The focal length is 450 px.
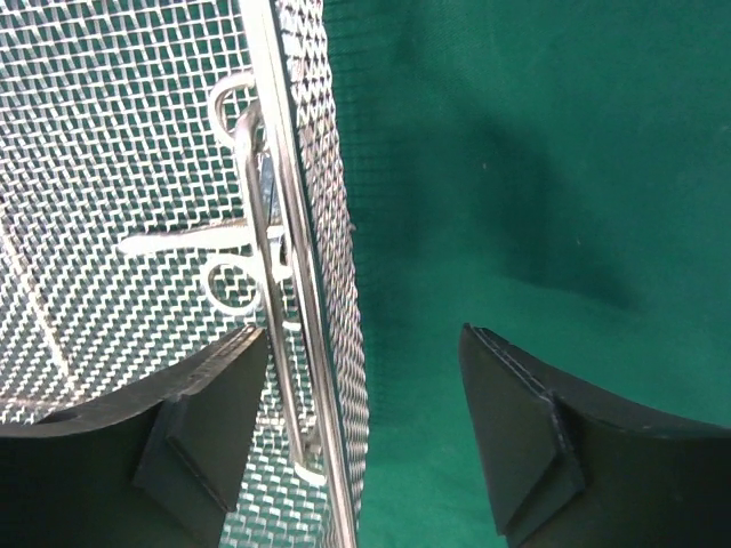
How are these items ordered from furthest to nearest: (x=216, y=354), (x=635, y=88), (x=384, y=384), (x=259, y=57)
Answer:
(x=384, y=384), (x=635, y=88), (x=216, y=354), (x=259, y=57)

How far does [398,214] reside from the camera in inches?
6.55

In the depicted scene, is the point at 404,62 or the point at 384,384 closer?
the point at 404,62

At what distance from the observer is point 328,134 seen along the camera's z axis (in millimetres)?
135

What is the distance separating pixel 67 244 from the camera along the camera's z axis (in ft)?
0.662

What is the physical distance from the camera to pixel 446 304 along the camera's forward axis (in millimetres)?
179

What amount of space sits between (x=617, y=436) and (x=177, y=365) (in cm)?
8.7

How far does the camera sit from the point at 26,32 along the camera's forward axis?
16.1 cm

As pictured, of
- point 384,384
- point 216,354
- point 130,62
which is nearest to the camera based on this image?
point 216,354

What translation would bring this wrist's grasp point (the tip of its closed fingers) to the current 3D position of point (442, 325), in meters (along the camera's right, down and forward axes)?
(0.035, 0.003, 0.035)

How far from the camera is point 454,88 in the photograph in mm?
145

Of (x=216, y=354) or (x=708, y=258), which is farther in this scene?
(x=708, y=258)

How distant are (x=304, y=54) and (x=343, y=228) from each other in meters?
0.060

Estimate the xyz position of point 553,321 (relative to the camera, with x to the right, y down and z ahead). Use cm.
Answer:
(7.4, 1.9, 17.3)

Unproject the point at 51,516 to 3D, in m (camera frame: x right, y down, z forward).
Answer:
(-0.037, 0.029, 0.053)

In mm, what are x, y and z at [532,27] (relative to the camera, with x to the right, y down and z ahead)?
(51, -73, 133)

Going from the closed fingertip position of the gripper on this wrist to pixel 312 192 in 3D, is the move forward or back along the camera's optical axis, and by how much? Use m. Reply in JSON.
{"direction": "back", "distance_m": 0.040}

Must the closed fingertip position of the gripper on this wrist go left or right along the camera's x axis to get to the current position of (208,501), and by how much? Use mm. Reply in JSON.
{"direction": "left", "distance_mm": 30}

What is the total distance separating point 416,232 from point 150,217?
0.364 feet

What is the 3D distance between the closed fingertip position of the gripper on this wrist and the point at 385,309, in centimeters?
3.9

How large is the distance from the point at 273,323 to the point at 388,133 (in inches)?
2.95

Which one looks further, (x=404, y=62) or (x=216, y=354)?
(x=404, y=62)

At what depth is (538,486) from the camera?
8.6 centimetres

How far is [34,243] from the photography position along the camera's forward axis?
205mm

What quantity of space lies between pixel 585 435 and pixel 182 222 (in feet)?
0.541

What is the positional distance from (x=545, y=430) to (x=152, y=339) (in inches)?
7.53

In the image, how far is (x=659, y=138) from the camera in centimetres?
13.9
